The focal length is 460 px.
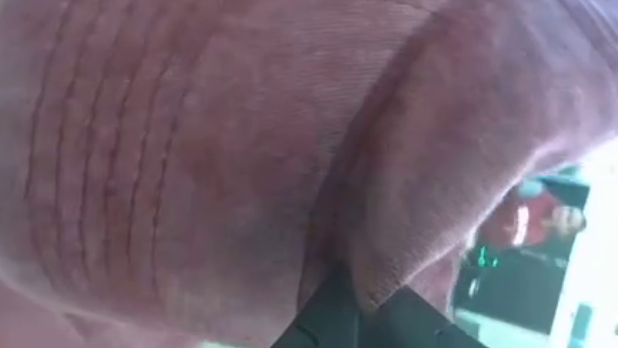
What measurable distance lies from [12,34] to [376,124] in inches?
3.76

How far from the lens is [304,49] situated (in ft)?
0.354

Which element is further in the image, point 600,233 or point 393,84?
point 600,233

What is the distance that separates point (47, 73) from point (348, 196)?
0.083 meters

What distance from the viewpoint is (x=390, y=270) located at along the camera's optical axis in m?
0.094

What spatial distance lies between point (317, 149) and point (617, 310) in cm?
362.2

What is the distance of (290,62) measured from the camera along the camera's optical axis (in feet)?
0.355

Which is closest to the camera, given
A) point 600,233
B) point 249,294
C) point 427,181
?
point 427,181

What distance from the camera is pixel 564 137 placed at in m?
0.103

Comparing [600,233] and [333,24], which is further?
[600,233]

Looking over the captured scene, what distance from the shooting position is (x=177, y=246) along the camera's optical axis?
0.119 metres

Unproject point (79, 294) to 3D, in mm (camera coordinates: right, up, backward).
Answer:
(-66, -35, -132)

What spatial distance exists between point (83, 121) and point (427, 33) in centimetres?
8.7

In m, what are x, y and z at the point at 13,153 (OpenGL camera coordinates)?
(-0.078, 0.005, -0.124)

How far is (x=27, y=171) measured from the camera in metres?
0.124

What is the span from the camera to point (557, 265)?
302.3 cm

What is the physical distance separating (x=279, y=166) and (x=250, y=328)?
0.044m

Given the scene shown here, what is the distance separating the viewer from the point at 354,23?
106mm

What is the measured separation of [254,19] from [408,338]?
0.259ft

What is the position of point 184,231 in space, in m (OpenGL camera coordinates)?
(-0.031, -0.015, -0.118)

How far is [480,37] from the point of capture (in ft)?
0.328

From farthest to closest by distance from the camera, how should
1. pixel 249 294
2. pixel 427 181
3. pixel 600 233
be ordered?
pixel 600 233 → pixel 249 294 → pixel 427 181
